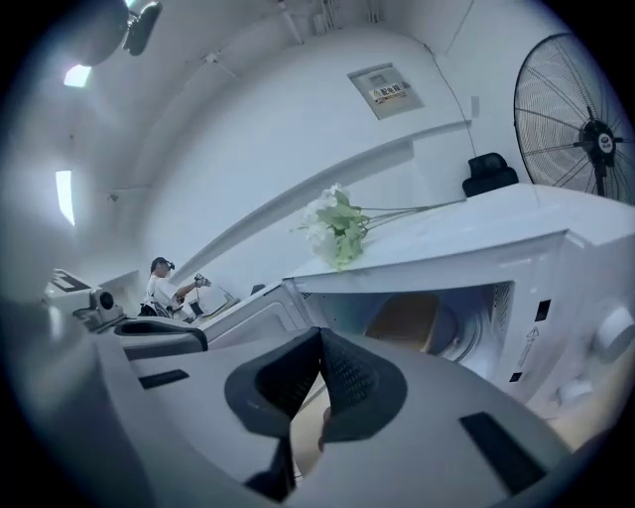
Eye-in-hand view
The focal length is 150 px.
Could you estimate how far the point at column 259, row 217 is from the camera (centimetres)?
About 141.3 cm.
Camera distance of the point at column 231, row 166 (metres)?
About 1.220 m.
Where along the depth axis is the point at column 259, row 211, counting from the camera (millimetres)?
About 1371 mm.
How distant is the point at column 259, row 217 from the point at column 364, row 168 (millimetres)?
About 1086 mm.
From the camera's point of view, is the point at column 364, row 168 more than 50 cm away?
Yes.
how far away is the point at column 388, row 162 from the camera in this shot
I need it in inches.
About 41.4 in.
